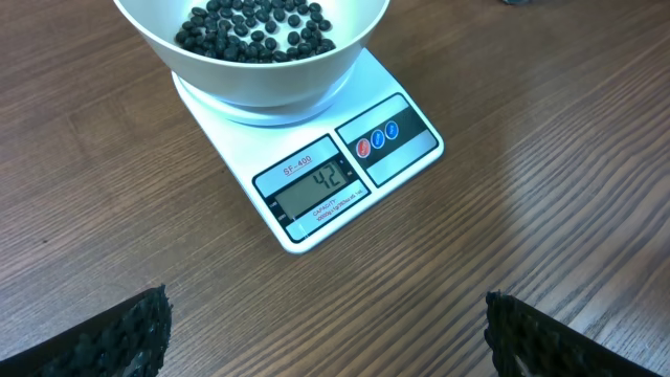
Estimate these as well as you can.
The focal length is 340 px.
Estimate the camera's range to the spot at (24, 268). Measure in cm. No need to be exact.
22

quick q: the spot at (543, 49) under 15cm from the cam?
no

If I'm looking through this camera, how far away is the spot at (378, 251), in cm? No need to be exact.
25

